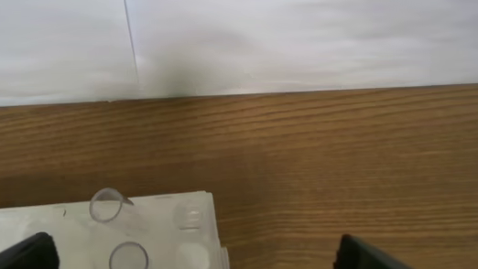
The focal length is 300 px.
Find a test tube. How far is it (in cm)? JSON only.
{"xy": [114, 212], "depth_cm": 18.1}
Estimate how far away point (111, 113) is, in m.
0.31
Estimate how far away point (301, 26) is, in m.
0.27
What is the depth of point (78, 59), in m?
0.27
